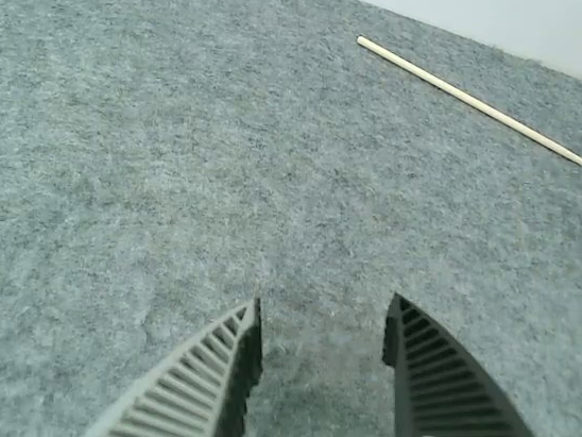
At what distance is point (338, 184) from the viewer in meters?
0.275

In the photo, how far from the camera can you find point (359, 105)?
326 millimetres

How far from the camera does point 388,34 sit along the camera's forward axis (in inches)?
15.58

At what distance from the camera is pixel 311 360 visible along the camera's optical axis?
0.203m

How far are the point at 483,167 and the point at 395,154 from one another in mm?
66

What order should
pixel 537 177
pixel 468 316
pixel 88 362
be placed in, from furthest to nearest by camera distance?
1. pixel 537 177
2. pixel 468 316
3. pixel 88 362

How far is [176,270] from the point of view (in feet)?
0.695

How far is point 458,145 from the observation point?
0.330m

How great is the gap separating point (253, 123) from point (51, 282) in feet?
0.469

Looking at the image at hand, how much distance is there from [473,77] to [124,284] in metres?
0.324

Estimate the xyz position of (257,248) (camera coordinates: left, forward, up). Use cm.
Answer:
(1.6, 23.1, -1.4)

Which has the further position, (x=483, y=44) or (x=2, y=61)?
(x=483, y=44)

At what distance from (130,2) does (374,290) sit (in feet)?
0.802

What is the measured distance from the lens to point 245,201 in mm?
248

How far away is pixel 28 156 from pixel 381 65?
25.1cm

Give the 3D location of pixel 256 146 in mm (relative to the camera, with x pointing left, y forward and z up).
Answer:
(20, 275, 41)

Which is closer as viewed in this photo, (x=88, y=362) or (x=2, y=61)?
(x=88, y=362)

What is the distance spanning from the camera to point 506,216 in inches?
11.78

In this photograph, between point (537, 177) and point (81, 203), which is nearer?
point (81, 203)

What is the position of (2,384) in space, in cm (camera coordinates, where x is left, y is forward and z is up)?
(10.1, 16.8, -5.8)

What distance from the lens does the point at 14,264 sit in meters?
0.194

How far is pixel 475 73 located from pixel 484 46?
55 millimetres

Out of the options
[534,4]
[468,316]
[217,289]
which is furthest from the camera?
[534,4]
